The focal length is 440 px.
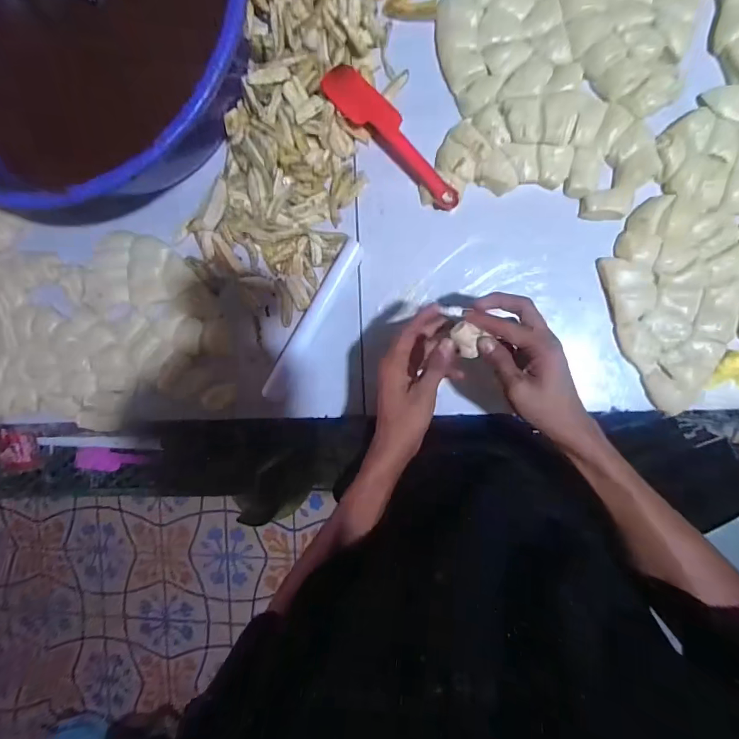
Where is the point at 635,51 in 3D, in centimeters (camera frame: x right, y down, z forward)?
(28.3, -33.8, 46.3)

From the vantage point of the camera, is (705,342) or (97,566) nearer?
(705,342)

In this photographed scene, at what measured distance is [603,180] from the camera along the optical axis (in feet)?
1.587

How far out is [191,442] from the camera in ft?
2.502

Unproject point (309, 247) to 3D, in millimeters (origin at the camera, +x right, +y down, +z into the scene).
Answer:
(-72, -146, 519)

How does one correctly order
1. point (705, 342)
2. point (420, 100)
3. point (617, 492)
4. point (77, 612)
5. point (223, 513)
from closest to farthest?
1. point (617, 492)
2. point (705, 342)
3. point (420, 100)
4. point (223, 513)
5. point (77, 612)

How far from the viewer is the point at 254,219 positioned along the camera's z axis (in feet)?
1.660

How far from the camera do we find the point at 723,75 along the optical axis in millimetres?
467

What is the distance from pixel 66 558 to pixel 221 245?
5.948ft

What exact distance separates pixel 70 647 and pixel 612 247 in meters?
2.340

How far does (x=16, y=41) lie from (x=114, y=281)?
0.966 ft

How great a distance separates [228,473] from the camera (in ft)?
2.706

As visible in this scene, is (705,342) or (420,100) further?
(420,100)

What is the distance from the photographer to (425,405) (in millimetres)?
391

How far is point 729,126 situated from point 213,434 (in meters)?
0.825

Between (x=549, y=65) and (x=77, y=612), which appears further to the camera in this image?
(x=77, y=612)

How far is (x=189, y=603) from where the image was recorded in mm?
1659

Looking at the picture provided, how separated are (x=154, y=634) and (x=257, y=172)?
74.37 inches

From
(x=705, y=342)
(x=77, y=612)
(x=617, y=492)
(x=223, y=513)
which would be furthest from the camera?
(x=77, y=612)

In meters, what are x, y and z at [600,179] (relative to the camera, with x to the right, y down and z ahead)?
(0.256, -0.211, 0.484)

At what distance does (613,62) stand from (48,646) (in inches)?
99.17

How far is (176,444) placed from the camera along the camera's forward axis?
75.3cm

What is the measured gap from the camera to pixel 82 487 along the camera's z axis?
2.592 ft
